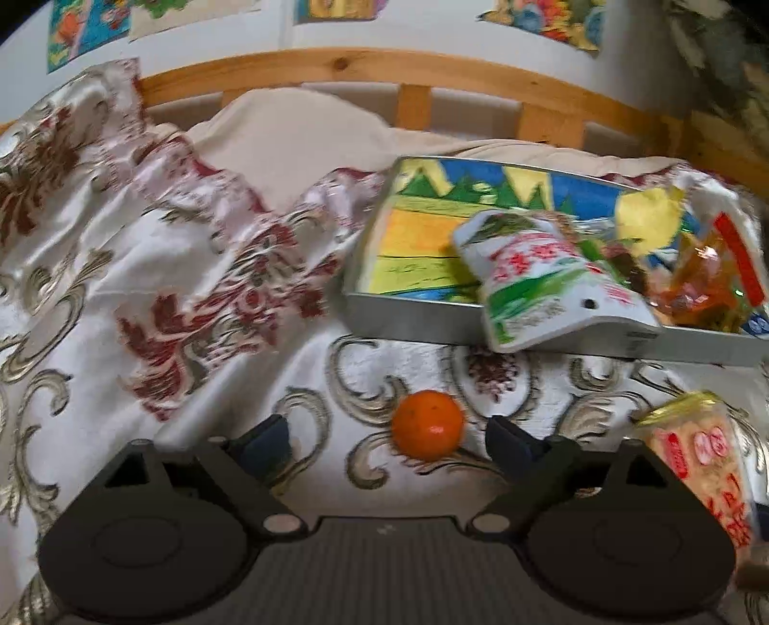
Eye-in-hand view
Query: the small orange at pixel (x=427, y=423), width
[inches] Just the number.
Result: 1.3
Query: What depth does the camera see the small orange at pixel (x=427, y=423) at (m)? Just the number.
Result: 0.150
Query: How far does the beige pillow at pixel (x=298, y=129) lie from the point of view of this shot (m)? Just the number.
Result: 0.357
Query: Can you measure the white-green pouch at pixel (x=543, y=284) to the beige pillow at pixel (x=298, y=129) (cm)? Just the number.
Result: 34.2
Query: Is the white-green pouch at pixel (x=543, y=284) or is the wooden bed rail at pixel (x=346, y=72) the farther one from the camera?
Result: wooden bed rail
